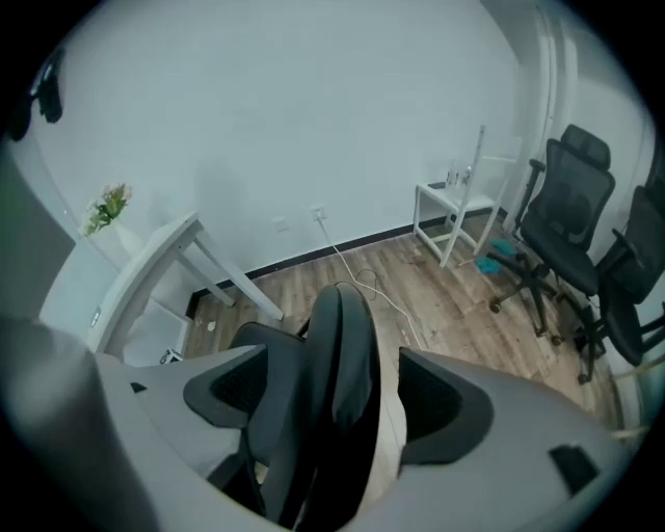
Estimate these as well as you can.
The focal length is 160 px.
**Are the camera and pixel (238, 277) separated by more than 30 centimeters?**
yes

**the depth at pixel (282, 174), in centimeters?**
roughly 75.4 centimeters

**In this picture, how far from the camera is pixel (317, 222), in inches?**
roughly 40.3 inches

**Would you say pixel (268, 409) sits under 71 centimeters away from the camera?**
yes

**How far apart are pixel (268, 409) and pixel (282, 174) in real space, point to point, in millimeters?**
roughly 1010 millimeters

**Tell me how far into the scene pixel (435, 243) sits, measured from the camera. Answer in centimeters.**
roughly 107.7 centimeters

